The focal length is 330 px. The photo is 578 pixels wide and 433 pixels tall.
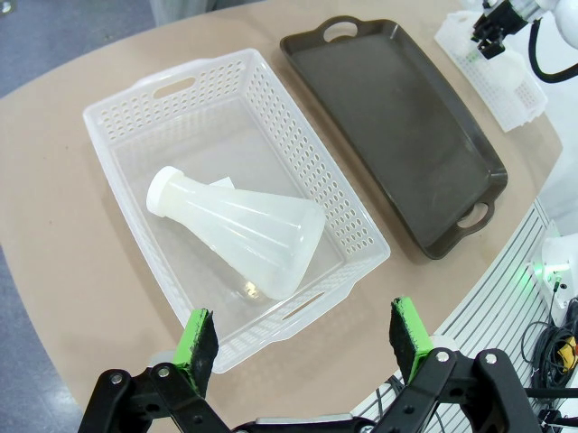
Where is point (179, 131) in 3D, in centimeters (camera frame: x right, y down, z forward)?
(-13.5, -11.0, 37.7)

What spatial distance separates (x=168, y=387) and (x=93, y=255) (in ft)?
0.945

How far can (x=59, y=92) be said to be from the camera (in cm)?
34.2

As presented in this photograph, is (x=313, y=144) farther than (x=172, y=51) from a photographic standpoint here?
No

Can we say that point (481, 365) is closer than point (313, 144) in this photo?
Yes

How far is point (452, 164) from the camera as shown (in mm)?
495

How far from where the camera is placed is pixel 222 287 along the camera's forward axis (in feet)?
1.134

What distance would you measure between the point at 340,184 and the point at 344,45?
0.309 metres

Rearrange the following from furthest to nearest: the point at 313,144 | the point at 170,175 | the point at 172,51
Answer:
the point at 172,51
the point at 313,144
the point at 170,175

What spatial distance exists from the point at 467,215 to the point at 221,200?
0.394m

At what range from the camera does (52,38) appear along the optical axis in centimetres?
122.6

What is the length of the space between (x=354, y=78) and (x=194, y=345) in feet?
1.590

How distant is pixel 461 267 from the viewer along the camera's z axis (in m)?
0.452

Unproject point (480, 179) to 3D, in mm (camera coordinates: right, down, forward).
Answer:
(343, -74, 512)

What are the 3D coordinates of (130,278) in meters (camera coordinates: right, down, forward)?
(-0.170, 0.062, 0.320)

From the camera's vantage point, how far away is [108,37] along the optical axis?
4.357 ft

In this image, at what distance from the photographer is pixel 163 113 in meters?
0.358

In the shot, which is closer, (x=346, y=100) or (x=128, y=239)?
(x=128, y=239)

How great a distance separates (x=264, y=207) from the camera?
29.6 cm

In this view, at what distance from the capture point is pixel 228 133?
39.5cm

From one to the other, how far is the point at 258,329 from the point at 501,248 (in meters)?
0.446

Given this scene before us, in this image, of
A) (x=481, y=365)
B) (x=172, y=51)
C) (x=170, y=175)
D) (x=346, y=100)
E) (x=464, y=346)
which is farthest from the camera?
(x=464, y=346)

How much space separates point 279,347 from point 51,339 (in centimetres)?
25.9
